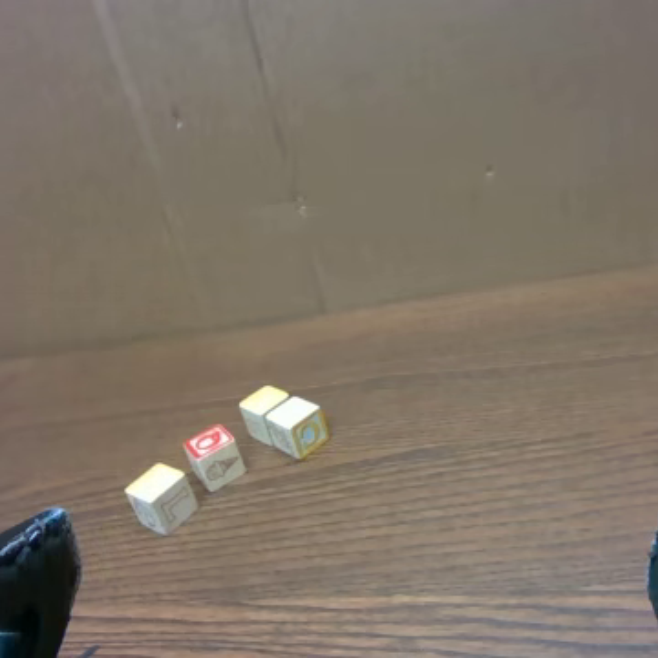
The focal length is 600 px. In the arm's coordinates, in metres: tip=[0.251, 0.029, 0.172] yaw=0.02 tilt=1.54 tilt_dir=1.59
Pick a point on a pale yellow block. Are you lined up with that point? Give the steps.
Pale yellow block: at (258, 404)
Spot straight below the gripper: below the picture
Offset right in the picture ≈ -0.116 m
Offset up in the picture ≈ 0.311 m
Picture right, in the arm's axes = (cos(yaw), sin(yaw)) = (cos(0.02), sin(0.02)) = (1.000, 0.020)
Picture up, in the arm's axes = (-sin(yaw), cos(yaw)) = (-0.020, 1.000)
Move = offset right * picture right + offset up * picture up = -0.116 * (1.000, 0.020) + 0.311 * (-0.020, 1.000) = (-0.122, 0.309) m
Target = tip + move = (0.251, 0.029) + (-0.122, 0.309) = (0.129, 0.338) m
Length of the move = sqrt((-0.122)^2 + 0.309^2) = 0.332 m
Lined up (within 0.02 m)? 0.332 >= 0.02, so no
